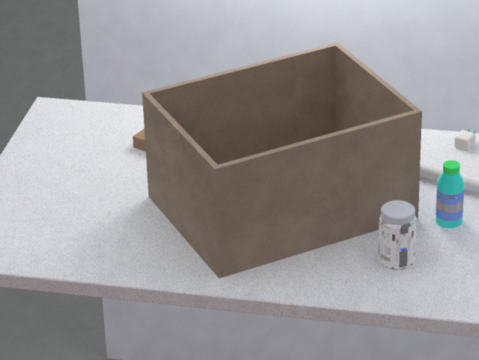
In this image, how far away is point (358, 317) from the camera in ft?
9.358

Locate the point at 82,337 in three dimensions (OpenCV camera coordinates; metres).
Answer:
(-0.400, 0.400, 4.354)

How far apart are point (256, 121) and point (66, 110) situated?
0.465 metres

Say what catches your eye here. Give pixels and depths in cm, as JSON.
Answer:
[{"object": "charger", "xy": [465, 139], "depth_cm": 326.3}, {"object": "bottle", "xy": [450, 196], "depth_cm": 301.4}]

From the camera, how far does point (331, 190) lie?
116.39 inches

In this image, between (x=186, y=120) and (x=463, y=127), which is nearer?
(x=186, y=120)

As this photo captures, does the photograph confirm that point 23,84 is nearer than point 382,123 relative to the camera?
No

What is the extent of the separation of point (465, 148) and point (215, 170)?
2.148ft

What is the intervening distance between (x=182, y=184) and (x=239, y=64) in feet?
2.711

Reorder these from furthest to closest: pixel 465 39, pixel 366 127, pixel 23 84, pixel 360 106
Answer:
pixel 23 84
pixel 465 39
pixel 360 106
pixel 366 127

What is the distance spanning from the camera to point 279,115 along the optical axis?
320.1 centimetres

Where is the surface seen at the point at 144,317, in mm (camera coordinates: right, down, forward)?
(-234, 337, 4186)

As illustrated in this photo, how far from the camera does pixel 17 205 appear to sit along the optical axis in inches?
124.04

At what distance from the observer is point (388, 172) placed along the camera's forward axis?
9.834 ft

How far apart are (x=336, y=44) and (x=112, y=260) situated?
1.959ft

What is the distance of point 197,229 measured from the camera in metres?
2.966

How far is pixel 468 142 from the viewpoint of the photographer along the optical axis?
3262 mm

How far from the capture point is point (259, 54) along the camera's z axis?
12.254 feet
